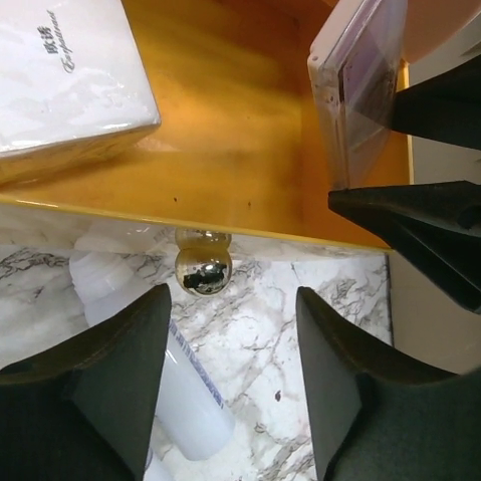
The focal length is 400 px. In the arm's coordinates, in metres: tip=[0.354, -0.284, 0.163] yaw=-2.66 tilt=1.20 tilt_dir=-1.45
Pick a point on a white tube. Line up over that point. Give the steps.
White tube: at (194, 416)
Where the gripper would land: (220, 296)
Error right in the image: about 0.059 m, after correcting for the viewing angle (in raw pixels, the point is left of the landing spot)
Error up in the image: about -0.070 m
Image right, in the arm's axes = (cos(yaw), sin(yaw)) = (cos(-2.66), sin(-2.66)) = (-0.886, -0.463)
Image up, in the arm's axes = (-sin(yaw), cos(yaw)) = (0.463, -0.886)
Move = error right * image right + error up * image up = 0.059 * (-0.886, -0.463) + (-0.070) * (0.463, -0.886) = (-0.085, 0.035) m
New position = tip + move = (0.354, -0.284) + (-0.085, 0.035) = (0.269, -0.249) m
Distance to move = sqrt((-0.085)^2 + 0.035^2) = 0.092 m
Lined up before the move (within 0.02 m)? 0.092 >= 0.02, so no
